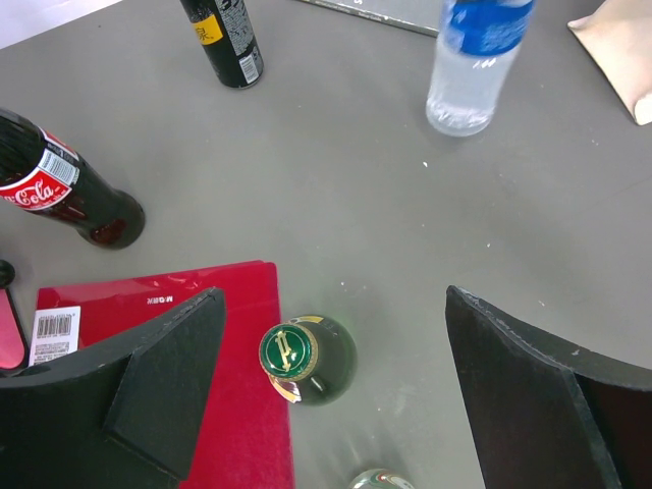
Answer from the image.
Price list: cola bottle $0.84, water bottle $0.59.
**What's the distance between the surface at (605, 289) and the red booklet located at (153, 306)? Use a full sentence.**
The real-world distance between the surface at (605, 289) and the red booklet located at (153, 306) is approximately 43.2 cm.

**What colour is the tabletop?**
The tabletop is grey.

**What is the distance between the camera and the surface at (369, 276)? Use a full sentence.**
From the viewpoint of this photo, the surface at (369, 276) is 38.7 cm away.

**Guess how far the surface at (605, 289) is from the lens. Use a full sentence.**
In this image, the depth of the surface at (605, 289) is roughly 37.1 cm.

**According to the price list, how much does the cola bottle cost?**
The cola bottle costs $0.84.

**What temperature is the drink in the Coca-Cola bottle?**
Can't tell from the photo

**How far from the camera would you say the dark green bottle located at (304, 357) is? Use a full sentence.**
The distance between the camera and the dark green bottle located at (304, 357) comes out to 19.0 cm.

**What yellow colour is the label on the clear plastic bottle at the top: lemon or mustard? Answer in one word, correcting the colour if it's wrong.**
Blue

